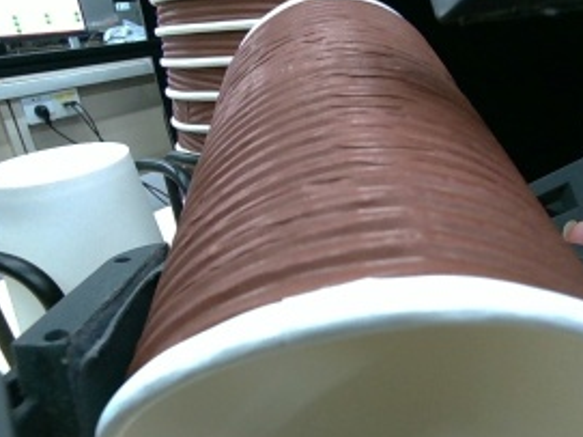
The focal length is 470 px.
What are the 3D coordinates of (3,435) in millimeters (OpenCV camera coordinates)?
(-32, 25, 54)

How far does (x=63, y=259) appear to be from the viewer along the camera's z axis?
168 mm

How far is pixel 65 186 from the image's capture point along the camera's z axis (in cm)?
16.2

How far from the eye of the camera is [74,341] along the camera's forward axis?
65mm

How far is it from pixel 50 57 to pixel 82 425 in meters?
1.152

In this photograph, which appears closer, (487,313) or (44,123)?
(487,313)

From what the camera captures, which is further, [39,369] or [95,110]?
[95,110]

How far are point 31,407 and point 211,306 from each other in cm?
3.1

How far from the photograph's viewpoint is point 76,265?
169 mm

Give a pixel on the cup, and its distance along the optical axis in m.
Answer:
(373, 168), 0.060 m

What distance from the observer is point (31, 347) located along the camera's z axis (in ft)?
0.206

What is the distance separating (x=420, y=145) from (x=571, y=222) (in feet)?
0.290

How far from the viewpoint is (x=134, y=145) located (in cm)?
172.5

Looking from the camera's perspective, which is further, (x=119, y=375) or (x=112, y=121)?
(x=112, y=121)

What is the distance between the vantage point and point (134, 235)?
0.181 m

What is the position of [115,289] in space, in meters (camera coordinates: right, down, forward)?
(-0.029, 0.012, 0.078)

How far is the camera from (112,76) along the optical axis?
5.187 feet

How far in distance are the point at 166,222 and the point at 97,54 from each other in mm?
781
